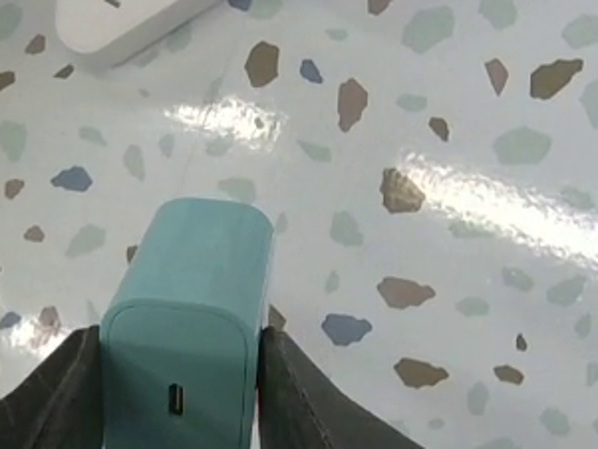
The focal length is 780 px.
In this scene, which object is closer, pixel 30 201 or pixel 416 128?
pixel 416 128

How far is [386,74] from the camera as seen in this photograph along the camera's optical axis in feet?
1.041

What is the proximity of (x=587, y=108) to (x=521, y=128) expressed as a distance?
0.023 m

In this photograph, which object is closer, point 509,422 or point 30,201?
point 509,422

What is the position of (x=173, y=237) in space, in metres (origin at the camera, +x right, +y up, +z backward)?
(-0.024, -0.002, -0.146)

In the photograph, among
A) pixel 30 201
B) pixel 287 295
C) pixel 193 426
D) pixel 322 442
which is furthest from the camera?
pixel 30 201

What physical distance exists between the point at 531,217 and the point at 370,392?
8.8 cm

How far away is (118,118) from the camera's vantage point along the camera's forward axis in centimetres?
33.7

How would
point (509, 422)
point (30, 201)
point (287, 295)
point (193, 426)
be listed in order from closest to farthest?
1. point (193, 426)
2. point (509, 422)
3. point (287, 295)
4. point (30, 201)

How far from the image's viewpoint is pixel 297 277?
1.035 feet

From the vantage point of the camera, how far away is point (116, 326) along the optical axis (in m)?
0.127

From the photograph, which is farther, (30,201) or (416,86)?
(30,201)

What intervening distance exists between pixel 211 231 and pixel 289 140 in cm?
17.8

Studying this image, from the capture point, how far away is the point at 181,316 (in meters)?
0.126

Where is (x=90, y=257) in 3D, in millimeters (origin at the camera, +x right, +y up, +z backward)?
(-91, -14, -333)

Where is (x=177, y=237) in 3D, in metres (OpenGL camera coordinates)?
(-0.023, -0.002, -0.145)

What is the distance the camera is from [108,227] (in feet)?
1.092

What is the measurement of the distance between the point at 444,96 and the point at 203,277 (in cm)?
20.1

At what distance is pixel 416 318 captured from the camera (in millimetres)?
305

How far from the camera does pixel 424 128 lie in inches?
12.30

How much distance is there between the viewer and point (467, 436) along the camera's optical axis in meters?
0.297

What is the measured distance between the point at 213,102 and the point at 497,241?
0.126m
